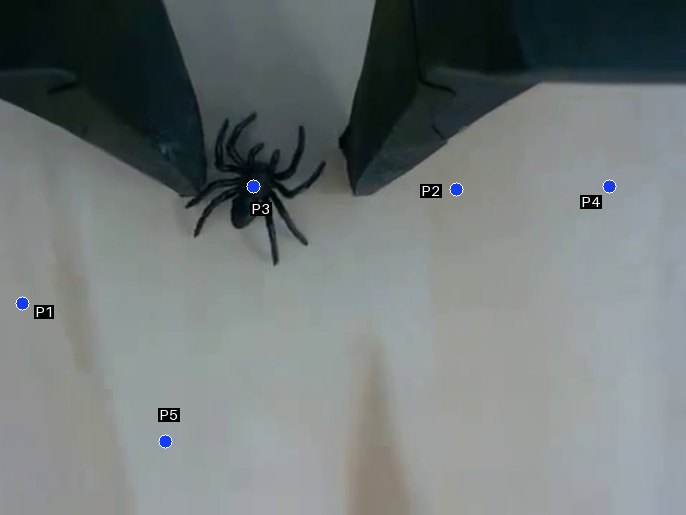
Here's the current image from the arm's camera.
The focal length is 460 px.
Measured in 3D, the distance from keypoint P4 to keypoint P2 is 33 mm.
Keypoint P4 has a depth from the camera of 100 mm.
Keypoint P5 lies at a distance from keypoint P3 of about 60 mm.
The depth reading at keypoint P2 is 99 mm.
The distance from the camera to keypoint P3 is 96 mm.
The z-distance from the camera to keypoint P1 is 96 mm.
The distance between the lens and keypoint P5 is 102 mm.
